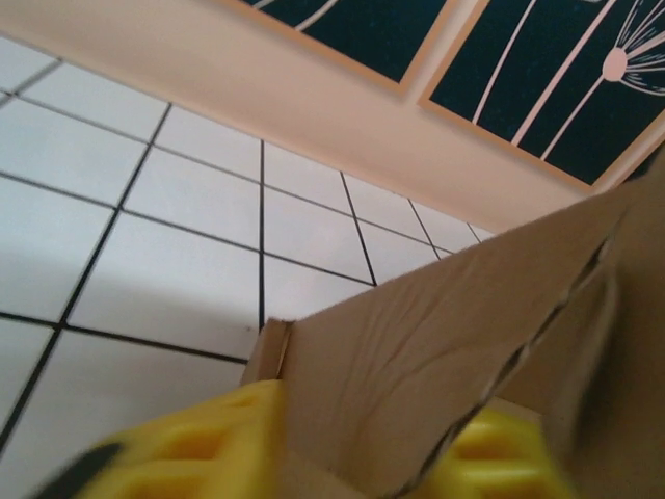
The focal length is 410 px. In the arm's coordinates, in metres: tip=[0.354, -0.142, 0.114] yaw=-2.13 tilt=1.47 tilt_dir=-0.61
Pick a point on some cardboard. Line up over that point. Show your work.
Cardboard: pixel (541, 319)
Where the gripper would land: below the picture
Offset right in the picture ≈ 0.004 m
Offset up in the picture ≈ -0.018 m (measured parallel to the ground, though from here the point appears above the landing spot)
Picture right, in the arm's axes = (cos(yaw), sin(yaw)) = (cos(-2.13), sin(-2.13)) = (-0.531, -0.848)
Picture up, in the arm's axes = (-sin(yaw), cos(yaw)) = (0.848, -0.531)
Move = offset right × picture right + offset up × picture up = 0.004 × (-0.531, -0.848) + (-0.018) × (0.848, -0.531) = (-0.017, 0.006) m
Target = tip + move = (0.354, -0.142) + (-0.017, 0.006) = (0.337, -0.136) m
Distance to move = √((-0.017)² + 0.006²) = 0.018 m
Lined up before moving (within 0.02 m)? 0.018 < 0.02, so yes
